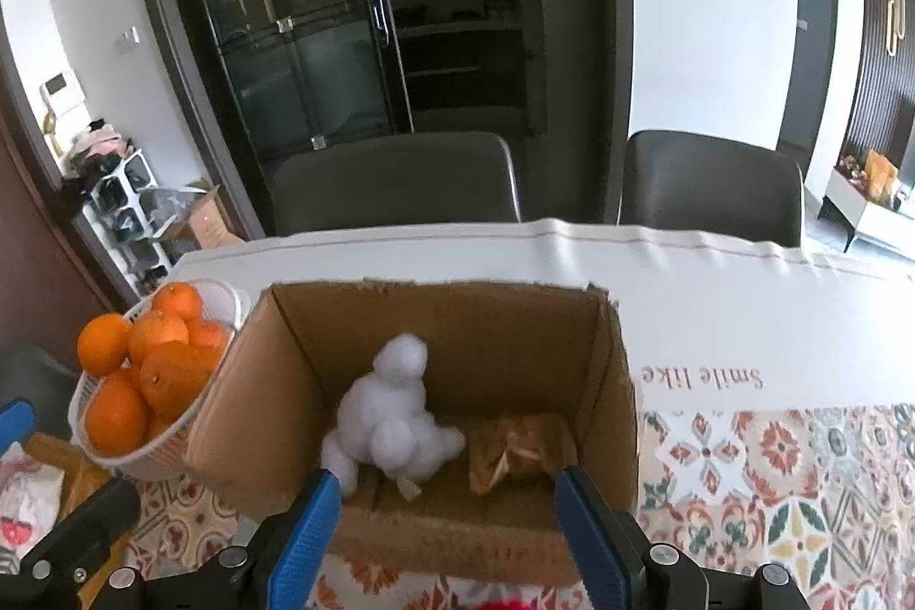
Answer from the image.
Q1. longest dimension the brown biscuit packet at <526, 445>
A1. 0.084 metres, roughly.

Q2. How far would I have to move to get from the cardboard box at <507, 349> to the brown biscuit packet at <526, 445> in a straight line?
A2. Just about 0.071 metres.

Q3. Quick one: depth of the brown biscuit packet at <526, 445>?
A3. 0.288 metres from the camera.

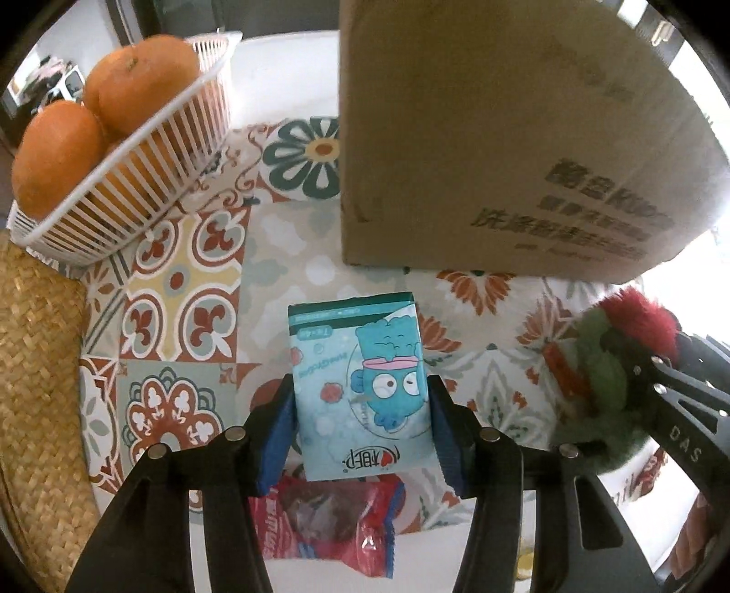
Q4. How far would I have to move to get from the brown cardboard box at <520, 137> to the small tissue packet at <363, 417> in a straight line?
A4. Just about 0.105 metres.

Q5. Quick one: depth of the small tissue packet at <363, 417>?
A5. 0.096 metres from the camera.

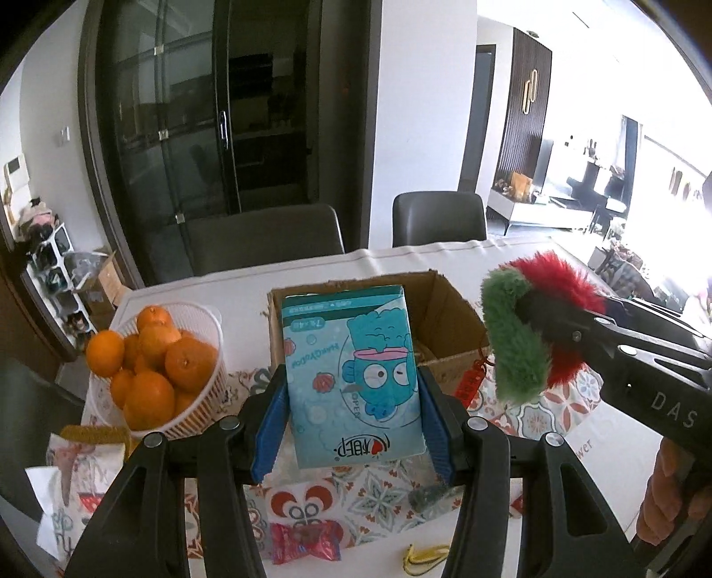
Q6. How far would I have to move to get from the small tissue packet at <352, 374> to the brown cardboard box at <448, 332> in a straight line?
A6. Just about 0.298 metres.

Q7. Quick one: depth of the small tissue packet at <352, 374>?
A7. 0.100 metres from the camera.

